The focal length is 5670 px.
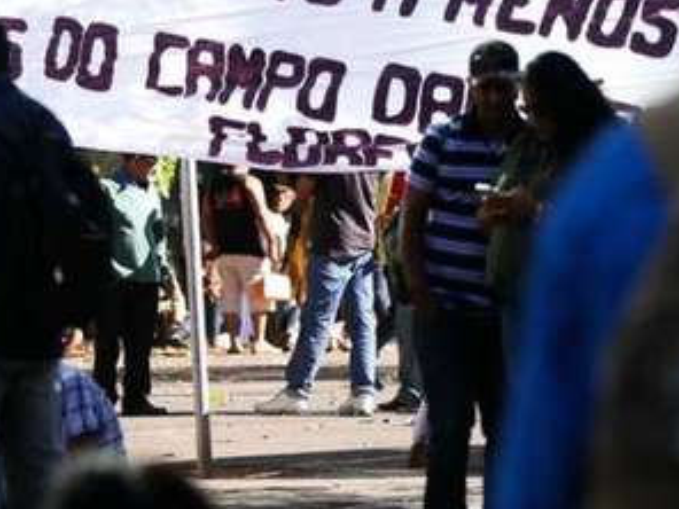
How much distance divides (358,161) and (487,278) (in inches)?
200

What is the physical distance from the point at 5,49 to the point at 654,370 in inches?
377

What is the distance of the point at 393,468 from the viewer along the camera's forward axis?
80.6 ft

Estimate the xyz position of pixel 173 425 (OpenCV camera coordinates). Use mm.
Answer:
(-875, 899, 29835)

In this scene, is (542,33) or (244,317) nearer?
(542,33)

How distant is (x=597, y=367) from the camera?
5.86 metres

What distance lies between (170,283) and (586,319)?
3930 cm

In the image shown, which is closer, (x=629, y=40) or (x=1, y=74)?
(x=1, y=74)

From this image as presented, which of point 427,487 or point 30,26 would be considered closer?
point 427,487

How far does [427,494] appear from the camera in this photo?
17403 mm

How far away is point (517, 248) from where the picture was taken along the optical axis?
16.3 m

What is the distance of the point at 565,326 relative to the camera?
5.90 m

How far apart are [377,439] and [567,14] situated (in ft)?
21.7

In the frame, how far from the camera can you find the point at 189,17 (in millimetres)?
21909

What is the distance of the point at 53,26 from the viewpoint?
866 inches

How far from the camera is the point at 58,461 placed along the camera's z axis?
15.2m

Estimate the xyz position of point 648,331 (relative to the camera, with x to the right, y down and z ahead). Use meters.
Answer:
(0.30, 0.07, 5.46)

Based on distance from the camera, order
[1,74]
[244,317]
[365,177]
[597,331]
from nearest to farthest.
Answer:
[597,331] < [1,74] < [365,177] < [244,317]

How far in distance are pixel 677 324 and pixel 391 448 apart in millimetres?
21064

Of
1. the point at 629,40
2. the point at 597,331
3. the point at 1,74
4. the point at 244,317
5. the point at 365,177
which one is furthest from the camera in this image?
the point at 244,317

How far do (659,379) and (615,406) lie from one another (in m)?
0.07

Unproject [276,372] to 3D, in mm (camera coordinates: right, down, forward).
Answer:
(-430, 805, 38636)

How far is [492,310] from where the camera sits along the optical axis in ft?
55.8
